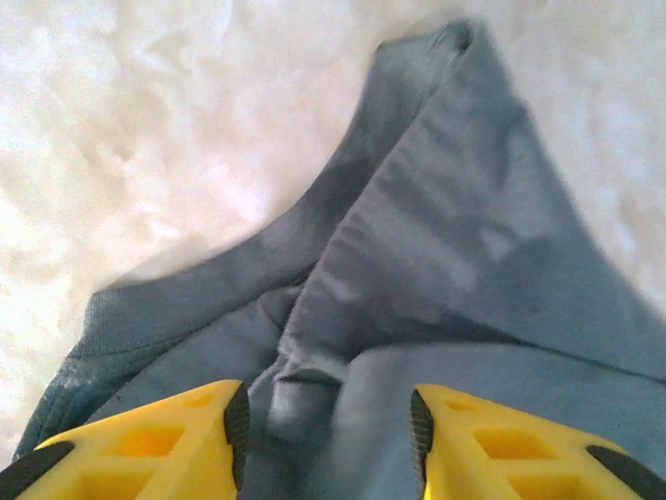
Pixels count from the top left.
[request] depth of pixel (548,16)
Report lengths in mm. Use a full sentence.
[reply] Pixel (548,16) appears at a camera distance of 179 mm.
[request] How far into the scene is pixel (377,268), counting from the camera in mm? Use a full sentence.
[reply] Pixel (377,268) is at a depth of 169 mm.
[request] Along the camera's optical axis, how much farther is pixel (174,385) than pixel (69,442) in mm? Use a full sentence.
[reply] Relative to pixel (69,442), pixel (174,385) is further back by 99 mm.
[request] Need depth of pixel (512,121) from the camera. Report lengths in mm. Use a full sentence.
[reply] The depth of pixel (512,121) is 179 mm.
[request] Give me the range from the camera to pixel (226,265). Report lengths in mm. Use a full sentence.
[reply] The depth of pixel (226,265) is 166 mm.
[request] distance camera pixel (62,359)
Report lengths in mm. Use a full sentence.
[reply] The distance from the camera to pixel (62,359) is 159 mm.
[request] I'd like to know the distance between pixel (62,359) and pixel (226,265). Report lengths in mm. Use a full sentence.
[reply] Measured in 3D, the distance from pixel (62,359) to pixel (226,265) is 74 mm.
